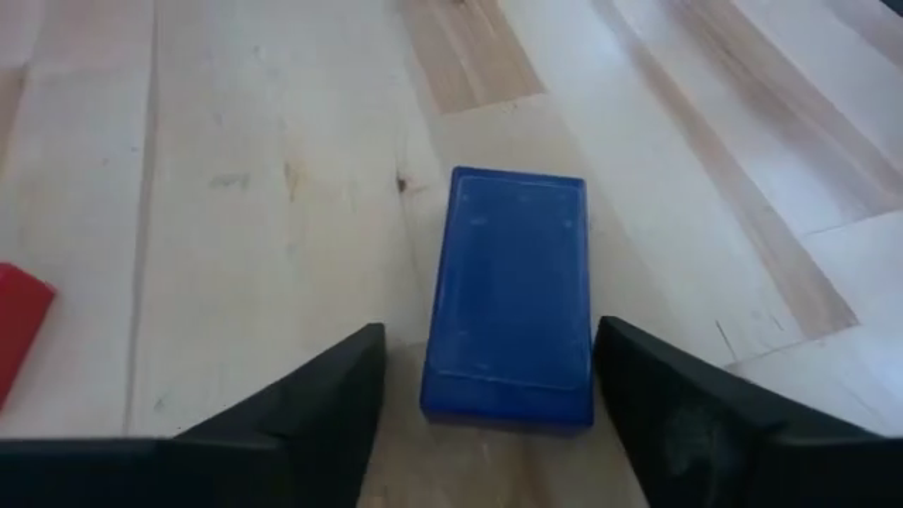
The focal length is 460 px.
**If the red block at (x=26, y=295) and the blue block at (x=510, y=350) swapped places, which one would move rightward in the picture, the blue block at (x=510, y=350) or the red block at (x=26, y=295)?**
the red block

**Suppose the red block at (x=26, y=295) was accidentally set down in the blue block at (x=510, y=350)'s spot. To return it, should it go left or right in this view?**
left

